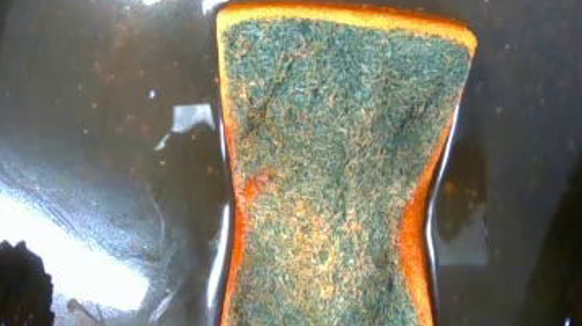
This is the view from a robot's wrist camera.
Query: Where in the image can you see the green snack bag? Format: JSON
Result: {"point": null}
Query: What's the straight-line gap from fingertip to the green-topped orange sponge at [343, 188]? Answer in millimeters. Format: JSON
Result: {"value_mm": 25}
